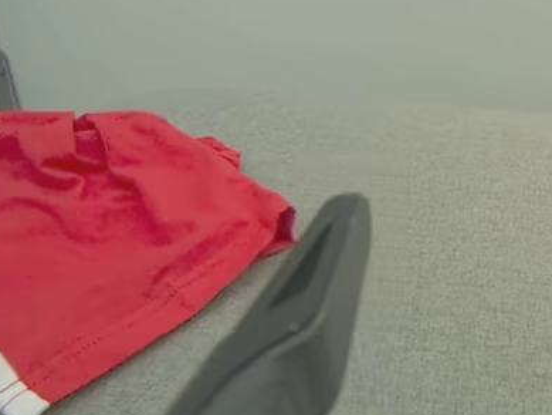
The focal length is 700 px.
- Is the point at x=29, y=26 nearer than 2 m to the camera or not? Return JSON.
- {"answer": true}
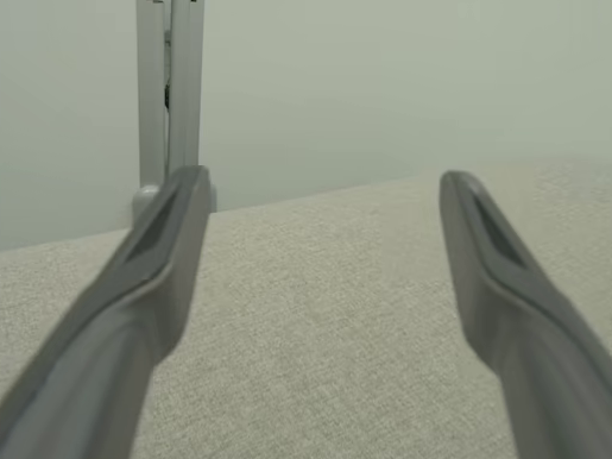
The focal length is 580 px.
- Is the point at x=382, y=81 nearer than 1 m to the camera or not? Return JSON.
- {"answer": true}
